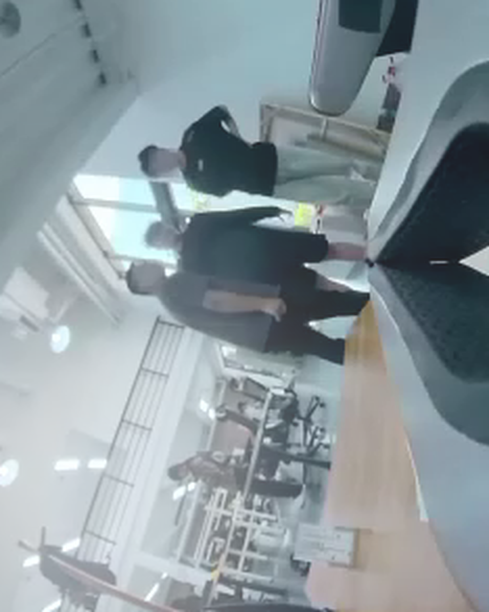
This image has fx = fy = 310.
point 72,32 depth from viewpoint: 1.7 metres.
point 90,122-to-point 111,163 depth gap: 1.2 metres.
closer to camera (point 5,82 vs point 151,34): Point 5,82.
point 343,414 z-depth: 1.1 metres.
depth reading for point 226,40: 2.0 metres.
